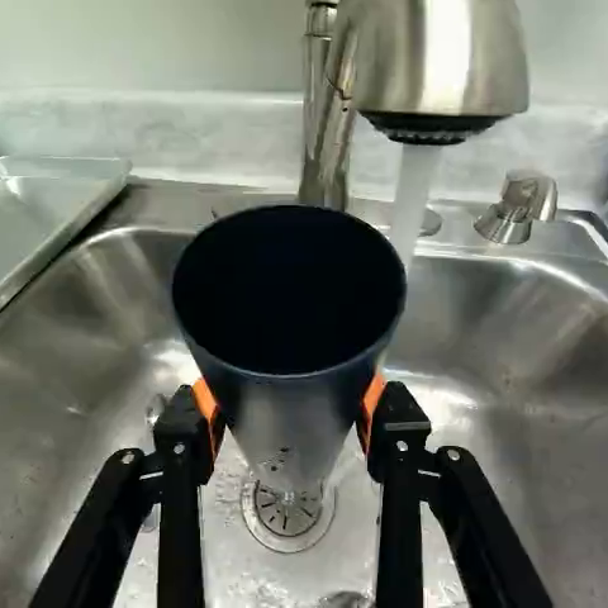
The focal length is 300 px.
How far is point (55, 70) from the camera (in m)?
0.365
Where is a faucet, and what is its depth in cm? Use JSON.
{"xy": [432, 70], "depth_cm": 7.8}
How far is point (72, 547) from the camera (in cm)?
8.8
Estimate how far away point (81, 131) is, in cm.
40.1
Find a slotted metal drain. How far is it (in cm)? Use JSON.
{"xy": [289, 522], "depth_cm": 34.8}
